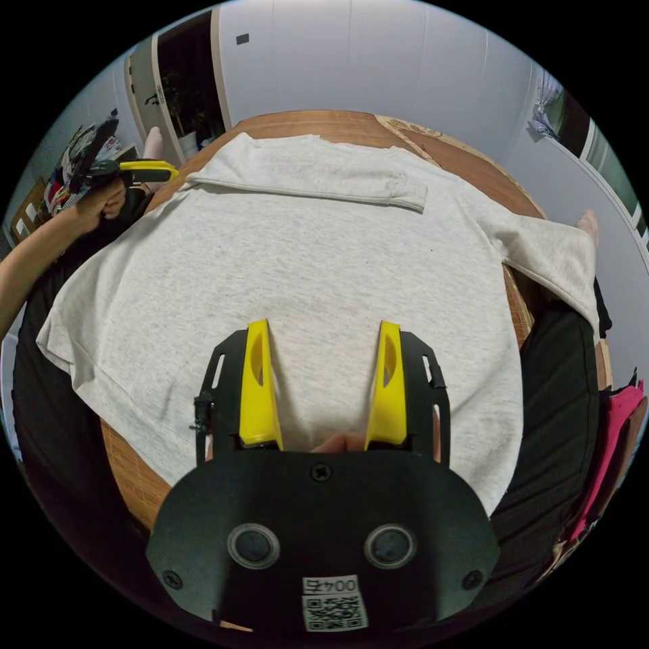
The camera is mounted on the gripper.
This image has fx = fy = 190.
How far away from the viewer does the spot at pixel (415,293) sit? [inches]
It's about 8.5 in away.

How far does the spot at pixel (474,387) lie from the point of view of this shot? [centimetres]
Looks like 16.9 cm.

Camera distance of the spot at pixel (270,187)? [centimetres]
It's 28.7 cm away.

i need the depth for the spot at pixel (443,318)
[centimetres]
The depth is 20.2 cm.

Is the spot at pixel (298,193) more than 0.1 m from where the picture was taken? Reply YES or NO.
YES

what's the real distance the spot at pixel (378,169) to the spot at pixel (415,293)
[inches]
Somewhere around 12.5 in.

